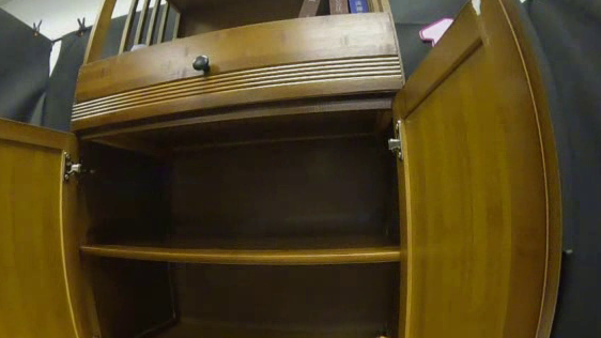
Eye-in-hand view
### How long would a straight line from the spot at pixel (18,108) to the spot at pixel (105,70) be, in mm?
approximately 941 millimeters

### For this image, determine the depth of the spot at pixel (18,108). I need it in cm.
approximately 104 centimeters

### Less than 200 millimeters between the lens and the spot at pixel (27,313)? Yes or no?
no

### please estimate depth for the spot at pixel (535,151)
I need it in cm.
approximately 15 centimeters

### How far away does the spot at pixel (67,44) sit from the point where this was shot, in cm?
approximately 125 centimeters

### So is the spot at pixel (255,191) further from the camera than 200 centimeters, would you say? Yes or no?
no

